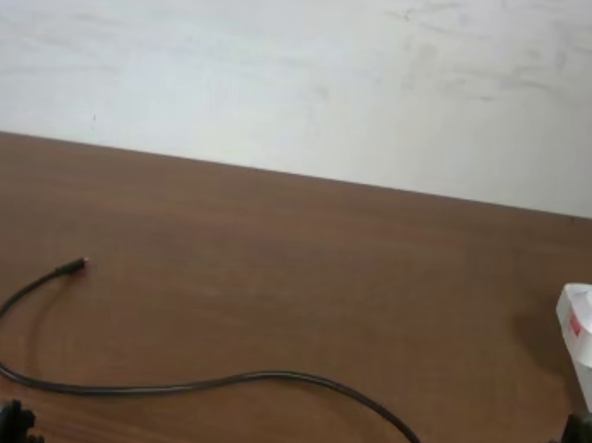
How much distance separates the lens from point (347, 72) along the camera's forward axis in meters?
0.578

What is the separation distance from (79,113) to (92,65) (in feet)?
0.208

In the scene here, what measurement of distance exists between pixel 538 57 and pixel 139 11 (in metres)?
0.410

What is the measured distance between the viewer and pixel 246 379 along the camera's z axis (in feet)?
1.130

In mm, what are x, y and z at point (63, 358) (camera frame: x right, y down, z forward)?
(-147, 87, 348)

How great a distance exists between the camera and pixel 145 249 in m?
0.470

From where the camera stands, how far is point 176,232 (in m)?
0.501

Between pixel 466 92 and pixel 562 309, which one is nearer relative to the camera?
pixel 562 309

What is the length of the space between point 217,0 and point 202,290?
31.5 centimetres

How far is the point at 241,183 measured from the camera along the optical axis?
60.9cm

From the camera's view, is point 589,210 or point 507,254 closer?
point 507,254

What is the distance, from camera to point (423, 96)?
574 mm

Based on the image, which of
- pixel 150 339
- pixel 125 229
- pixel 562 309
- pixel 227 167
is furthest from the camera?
pixel 227 167

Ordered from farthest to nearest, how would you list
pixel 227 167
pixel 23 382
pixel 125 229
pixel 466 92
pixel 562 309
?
pixel 227 167 > pixel 466 92 > pixel 125 229 > pixel 562 309 > pixel 23 382

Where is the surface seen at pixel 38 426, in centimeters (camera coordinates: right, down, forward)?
(-14.1, 11.3, 29.9)

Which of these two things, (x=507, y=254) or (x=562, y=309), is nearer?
(x=562, y=309)

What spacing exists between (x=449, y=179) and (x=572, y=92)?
5.78 inches

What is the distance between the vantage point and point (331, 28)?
562 millimetres

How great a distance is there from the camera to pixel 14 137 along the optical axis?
0.673 meters

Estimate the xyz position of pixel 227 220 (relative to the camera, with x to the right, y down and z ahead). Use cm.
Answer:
(-6.5, -0.1, 52.9)

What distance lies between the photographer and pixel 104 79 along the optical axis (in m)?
0.631

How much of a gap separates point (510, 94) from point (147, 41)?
386mm

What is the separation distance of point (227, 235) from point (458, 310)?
0.209 m
